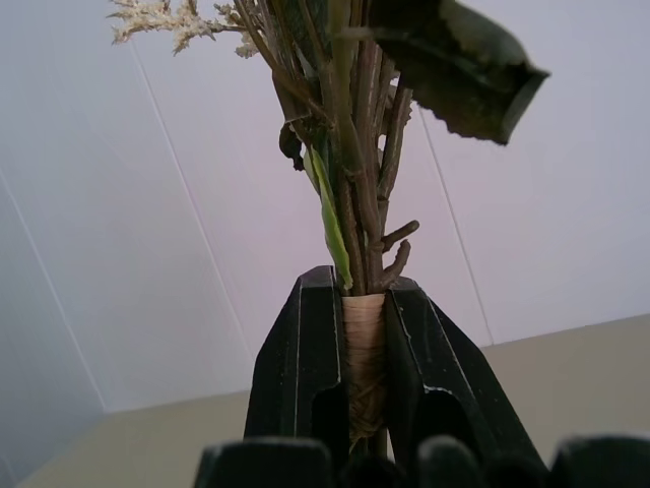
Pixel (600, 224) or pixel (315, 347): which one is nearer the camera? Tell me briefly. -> Pretty sure it's pixel (315, 347).
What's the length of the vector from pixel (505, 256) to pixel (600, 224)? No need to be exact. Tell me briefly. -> About 12 centimetres, straight-line.
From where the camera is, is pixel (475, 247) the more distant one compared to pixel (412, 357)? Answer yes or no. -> yes
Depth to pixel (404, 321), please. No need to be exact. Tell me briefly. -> The depth is 7 centimetres.
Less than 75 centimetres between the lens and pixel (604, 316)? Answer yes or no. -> yes
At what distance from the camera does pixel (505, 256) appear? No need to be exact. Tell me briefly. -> Close to 56 centimetres.
